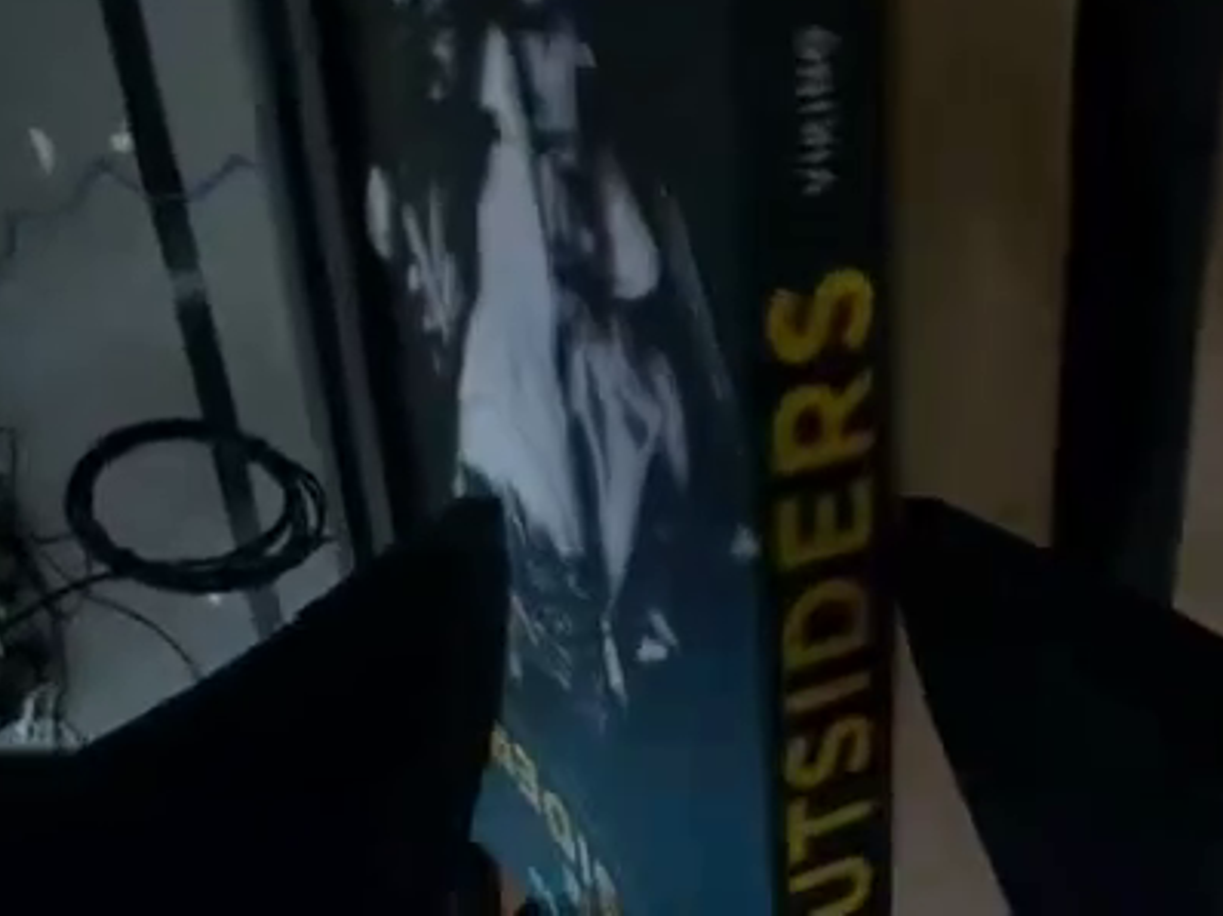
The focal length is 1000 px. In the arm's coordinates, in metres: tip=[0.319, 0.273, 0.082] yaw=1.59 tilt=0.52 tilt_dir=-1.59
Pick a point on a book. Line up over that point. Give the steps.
Book: pixel (631, 333)
Going straight down, the gripper lands at: (698, 545)
Gap right in the image ≈ -0.003 m
Gap up in the image ≈ 0.027 m
Image right, in the arm's axes = (cos(yaw), sin(yaw)) = (cos(1.59), sin(1.59)) = (-0.019, 1.000)
Image up, in the arm's axes = (-sin(yaw), cos(yaw)) = (-1.000, -0.019)
Move = gap right × image right + gap up × image up = -0.003 × (-0.019, 1.000) + 0.027 × (-1.000, -0.019) = (-0.027, -0.004) m
Target = tip + move = (0.319, 0.273) + (-0.027, -0.004) = (0.292, 0.269) m
Length of the move = √((-0.027)² + (-0.004)²) = 0.027 m
Lined up before the move (within 0.02 m)? 0.027 ≥ 0.02, so no
